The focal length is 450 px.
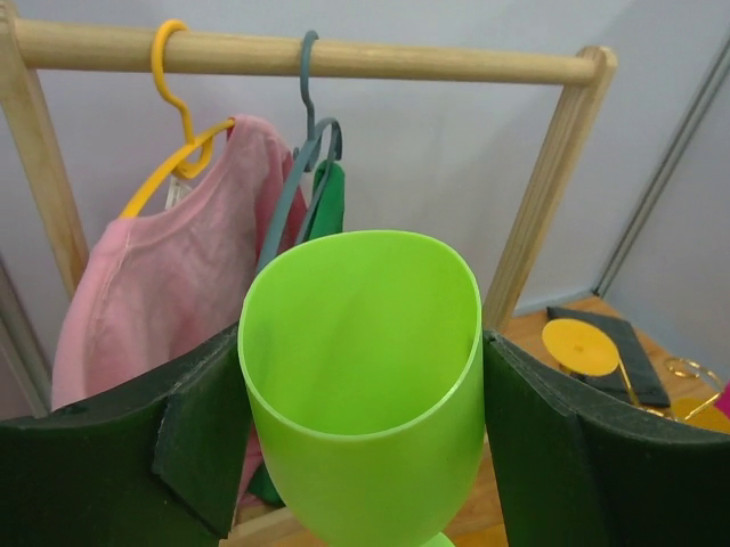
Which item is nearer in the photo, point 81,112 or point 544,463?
point 544,463

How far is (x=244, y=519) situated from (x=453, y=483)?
0.544m

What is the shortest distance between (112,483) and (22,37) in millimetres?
316

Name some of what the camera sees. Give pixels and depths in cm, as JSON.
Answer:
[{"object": "clothes rail", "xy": [343, 55], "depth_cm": 35.4}, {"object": "pink shirt", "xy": [161, 275], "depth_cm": 33.8}]

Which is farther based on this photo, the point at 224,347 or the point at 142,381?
the point at 224,347

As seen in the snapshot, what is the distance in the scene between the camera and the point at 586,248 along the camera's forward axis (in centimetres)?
105.8

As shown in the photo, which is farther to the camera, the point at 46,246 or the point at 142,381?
the point at 46,246

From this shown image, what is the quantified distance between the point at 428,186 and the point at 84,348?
1.885 feet

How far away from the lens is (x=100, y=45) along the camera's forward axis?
28.6cm

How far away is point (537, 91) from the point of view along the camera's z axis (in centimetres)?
71.8

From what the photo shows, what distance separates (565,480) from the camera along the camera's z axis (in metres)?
0.080

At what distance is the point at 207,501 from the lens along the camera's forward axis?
9.8 cm

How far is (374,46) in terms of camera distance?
1.203 feet

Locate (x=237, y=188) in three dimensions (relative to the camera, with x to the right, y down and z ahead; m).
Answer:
(-0.134, -0.089, 0.443)

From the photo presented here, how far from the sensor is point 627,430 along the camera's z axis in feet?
0.223

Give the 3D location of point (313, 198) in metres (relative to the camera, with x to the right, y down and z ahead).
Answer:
(-0.066, -0.088, 0.499)

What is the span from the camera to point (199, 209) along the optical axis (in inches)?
14.60

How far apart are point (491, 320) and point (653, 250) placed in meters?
0.600
